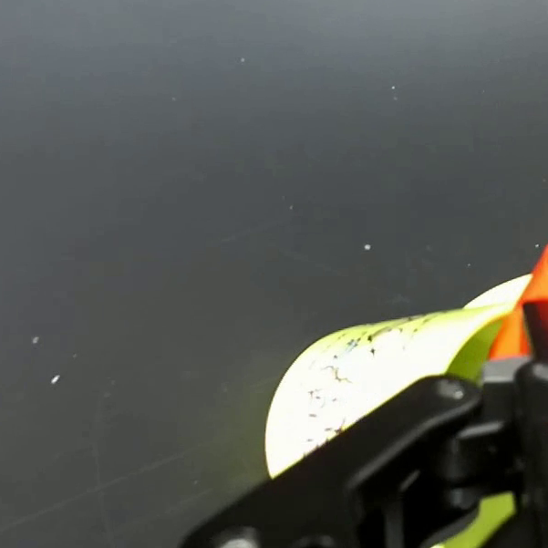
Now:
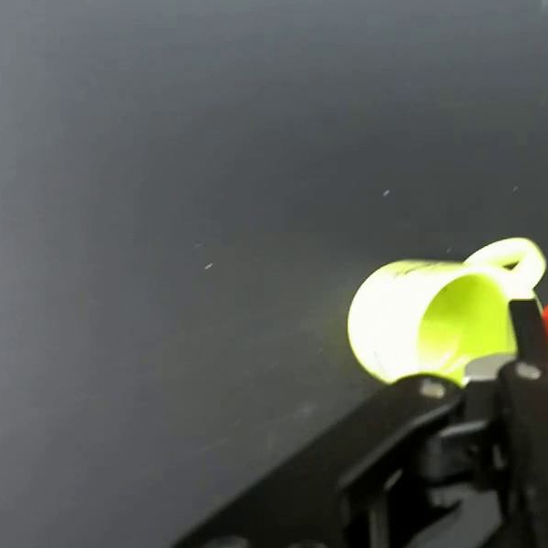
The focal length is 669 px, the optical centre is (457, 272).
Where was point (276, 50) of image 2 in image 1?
[186, 12]
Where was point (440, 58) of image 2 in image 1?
[429, 57]
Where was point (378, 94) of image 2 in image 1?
[347, 97]
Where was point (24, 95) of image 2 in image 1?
out of view
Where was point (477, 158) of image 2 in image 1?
[485, 199]
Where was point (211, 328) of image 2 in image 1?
[55, 498]
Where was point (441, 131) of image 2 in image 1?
[437, 158]
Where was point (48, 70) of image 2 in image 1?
out of view
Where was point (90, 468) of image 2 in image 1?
out of view
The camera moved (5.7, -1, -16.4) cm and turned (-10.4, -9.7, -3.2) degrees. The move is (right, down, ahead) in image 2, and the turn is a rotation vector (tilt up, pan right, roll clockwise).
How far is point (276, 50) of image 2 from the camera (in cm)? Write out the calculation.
In image 1: (186, 12)
Lens distortion: small
Without the rotation = (186, 12) rotated by (10.4, 9.7, 3.2) degrees = (311, -134)
Parallax in y = -134 - 50 = -184 px
Pixels from centre = -134 - 272 = -406 px
Depth = (focal length · move down - pixels from centre · move ahead) / parallax = (669 · (-1) - (-406) · (-16.4)) / (-184) = (-669 - 6658.4) / (-184) = -7327.4 / (-184) = 39.8 cm
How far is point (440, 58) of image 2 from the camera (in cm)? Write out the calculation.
In image 1: (429, 57)
Lens distortion: small
Without the rotation = (429, 57) rotated by (10.4, 9.7, 3.2) degrees = (562, -88)
Parallax in y = -88 - 58 = -146 px
Pixels from centre = -88 - 272 = -360 px
Depth = (focal length · move down - pixels from centre · move ahead) / parallax = (669 · (-1) - (-360) · (-16.4)) / (-146) = (-669 - 5904) / (-146) = -6573 / (-146) = 45.0 cm
